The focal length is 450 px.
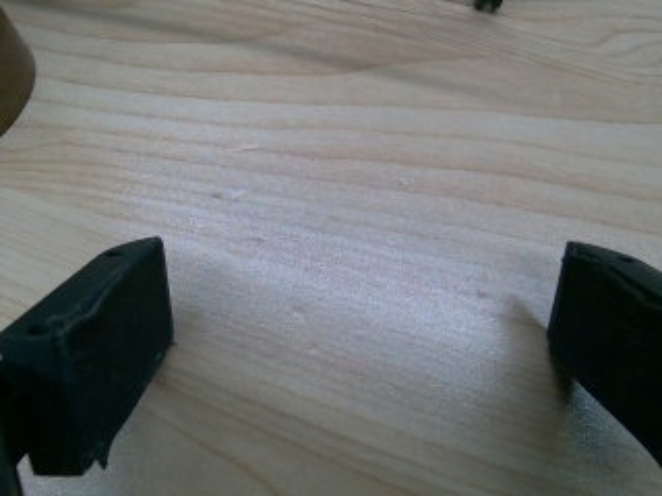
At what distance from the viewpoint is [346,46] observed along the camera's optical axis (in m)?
0.141

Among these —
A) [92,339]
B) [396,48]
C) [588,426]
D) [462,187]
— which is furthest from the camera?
[396,48]

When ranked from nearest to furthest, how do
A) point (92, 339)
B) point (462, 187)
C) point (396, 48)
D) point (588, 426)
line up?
point (92, 339) < point (588, 426) < point (462, 187) < point (396, 48)

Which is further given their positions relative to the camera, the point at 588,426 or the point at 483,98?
the point at 483,98

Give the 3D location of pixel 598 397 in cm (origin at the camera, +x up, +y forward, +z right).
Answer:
(-2.6, 7.9, 4.7)

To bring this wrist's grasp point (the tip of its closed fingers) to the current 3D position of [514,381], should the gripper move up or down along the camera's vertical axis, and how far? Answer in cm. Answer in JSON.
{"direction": "down", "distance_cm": 2.2}

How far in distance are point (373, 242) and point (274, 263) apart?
0.025 m

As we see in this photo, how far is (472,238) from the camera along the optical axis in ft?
0.365

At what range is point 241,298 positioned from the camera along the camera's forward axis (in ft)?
0.338

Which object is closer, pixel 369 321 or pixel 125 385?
pixel 125 385

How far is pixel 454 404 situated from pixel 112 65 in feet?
0.442

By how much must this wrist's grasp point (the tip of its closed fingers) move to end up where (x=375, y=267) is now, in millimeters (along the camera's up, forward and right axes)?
(2, -5, 4)

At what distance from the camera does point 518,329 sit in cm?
10.1

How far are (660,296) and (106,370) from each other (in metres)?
0.083

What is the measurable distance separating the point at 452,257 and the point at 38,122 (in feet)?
0.392

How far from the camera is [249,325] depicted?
0.100 m

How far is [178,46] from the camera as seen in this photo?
0.140 meters

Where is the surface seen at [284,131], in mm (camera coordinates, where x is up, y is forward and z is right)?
(33, 125, -13)

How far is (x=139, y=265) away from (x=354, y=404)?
51 mm

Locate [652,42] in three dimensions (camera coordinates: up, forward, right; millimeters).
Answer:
(66, 144, 102)

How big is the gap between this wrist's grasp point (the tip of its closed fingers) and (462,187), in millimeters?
36

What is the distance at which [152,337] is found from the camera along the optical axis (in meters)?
0.079

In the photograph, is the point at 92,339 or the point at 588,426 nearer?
the point at 92,339

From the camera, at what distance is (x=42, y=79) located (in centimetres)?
13.3

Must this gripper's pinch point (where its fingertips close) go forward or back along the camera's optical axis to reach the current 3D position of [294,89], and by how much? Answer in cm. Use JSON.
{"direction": "forward", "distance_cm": 2.0}

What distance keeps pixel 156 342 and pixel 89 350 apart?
0.021 m

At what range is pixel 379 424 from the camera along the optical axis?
92 millimetres
